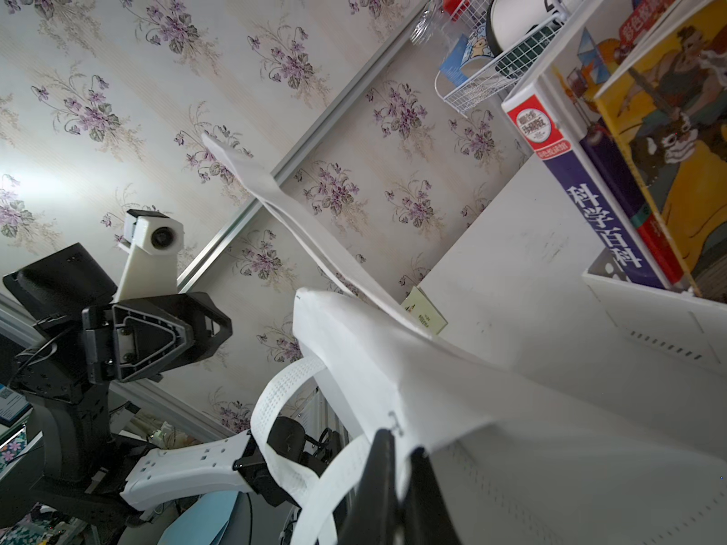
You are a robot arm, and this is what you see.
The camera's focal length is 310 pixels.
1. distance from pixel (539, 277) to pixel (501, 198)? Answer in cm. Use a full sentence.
The actual distance between pixel (539, 277) and pixel (501, 198) is close to 30.3 cm.
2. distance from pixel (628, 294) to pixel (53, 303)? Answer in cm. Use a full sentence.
The actual distance between pixel (628, 294) and pixel (53, 303) is close to 51.1 cm.
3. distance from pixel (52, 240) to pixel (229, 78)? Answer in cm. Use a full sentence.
The actual distance between pixel (52, 240) and pixel (229, 78) is close to 45.3 cm.
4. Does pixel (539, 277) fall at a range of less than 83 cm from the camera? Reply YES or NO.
YES.
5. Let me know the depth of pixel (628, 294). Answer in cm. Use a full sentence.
From where the picture was taken, pixel (628, 294) is about 23.2 cm away.
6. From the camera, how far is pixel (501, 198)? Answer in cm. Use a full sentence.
From the viewpoint of this photo, pixel (501, 198) is 67.0 cm away.
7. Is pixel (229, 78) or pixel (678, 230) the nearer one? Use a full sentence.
In the comparison between pixel (229, 78) and pixel (678, 230), the closer to the camera is pixel (678, 230).
